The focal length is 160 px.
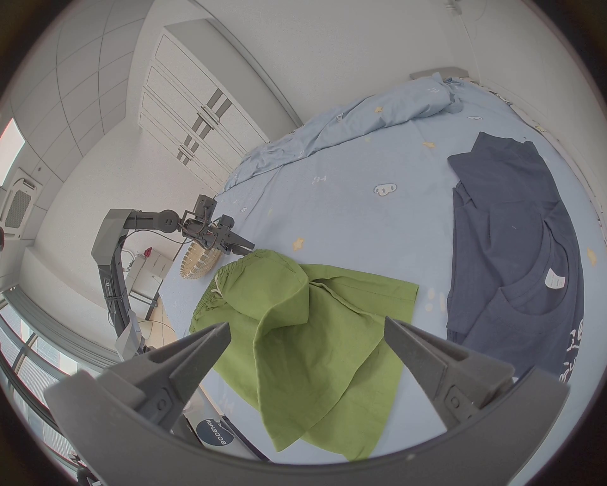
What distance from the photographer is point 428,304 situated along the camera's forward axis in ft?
0.583

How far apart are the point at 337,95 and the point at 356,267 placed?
5.412ft

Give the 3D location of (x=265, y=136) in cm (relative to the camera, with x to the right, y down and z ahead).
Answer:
(-32.4, -93.3, 126.2)

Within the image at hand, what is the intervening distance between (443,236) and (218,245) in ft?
1.515

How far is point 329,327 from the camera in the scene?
214mm

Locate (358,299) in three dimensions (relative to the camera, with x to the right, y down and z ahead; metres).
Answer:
(0.082, 0.082, 0.228)

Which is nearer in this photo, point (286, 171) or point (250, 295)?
point (250, 295)

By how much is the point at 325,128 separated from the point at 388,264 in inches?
25.31

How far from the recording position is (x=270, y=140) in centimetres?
128.2

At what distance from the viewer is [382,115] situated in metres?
0.449

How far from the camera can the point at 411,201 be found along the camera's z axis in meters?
0.275

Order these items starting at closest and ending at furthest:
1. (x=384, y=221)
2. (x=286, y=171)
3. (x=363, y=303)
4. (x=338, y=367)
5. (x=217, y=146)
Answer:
(x=338, y=367) → (x=363, y=303) → (x=384, y=221) → (x=286, y=171) → (x=217, y=146)

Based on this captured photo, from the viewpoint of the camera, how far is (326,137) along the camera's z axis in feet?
1.970

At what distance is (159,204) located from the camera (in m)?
2.077

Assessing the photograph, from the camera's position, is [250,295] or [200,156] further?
[200,156]

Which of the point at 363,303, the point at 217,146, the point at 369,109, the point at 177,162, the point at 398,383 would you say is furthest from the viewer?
the point at 177,162

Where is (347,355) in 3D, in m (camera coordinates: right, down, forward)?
(0.056, 0.138, 0.174)

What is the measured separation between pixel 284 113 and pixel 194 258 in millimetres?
1609

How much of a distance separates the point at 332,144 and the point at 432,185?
17.85 inches

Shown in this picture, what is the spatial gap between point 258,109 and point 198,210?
1360mm

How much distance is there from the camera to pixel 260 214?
1.934 ft

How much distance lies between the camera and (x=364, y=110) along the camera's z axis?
50.7 centimetres

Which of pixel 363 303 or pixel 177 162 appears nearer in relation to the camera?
pixel 363 303
